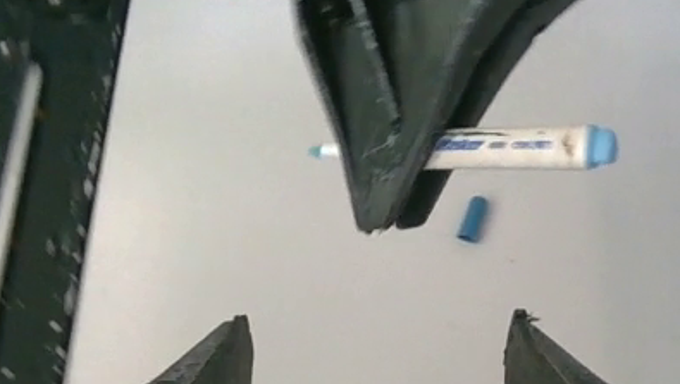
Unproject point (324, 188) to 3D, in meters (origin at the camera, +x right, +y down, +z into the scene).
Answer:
(-0.010, -0.001, 0.507)

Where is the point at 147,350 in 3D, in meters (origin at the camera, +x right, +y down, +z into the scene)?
(-0.119, 0.099, 0.463)

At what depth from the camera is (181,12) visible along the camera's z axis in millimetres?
566

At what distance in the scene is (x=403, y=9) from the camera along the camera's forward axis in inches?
9.47

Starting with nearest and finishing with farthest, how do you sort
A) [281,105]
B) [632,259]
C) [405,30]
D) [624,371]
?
[405,30] → [624,371] → [632,259] → [281,105]

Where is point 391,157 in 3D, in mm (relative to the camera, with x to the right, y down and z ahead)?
(17, -11, 244)

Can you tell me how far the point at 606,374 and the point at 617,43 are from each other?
250 mm

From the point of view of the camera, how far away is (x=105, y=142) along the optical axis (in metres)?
0.526

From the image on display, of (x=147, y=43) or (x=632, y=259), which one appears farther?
(x=147, y=43)

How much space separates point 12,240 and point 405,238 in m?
0.255

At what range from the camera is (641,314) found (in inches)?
18.40

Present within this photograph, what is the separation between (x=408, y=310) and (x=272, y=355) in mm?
90

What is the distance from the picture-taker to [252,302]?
475 mm

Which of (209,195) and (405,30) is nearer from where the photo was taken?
(405,30)

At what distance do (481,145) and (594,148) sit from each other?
1.39 inches

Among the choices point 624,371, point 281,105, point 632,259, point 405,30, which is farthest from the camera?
point 281,105

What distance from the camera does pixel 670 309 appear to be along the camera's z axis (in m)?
0.469

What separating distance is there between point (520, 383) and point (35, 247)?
1.395 feet

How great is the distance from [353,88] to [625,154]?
329mm

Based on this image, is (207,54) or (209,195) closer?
(209,195)

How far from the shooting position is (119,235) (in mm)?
496

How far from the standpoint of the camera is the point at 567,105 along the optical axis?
0.531 m

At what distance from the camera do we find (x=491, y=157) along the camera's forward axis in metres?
0.229
